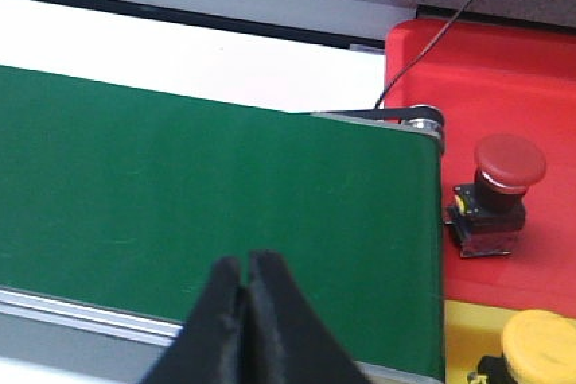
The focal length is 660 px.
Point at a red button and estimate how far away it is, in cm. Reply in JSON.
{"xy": [509, 161], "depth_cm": 36.7}
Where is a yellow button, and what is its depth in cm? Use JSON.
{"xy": [548, 356], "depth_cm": 28.3}
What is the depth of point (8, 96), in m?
0.398
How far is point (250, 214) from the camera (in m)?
0.342
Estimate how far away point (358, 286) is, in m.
0.314
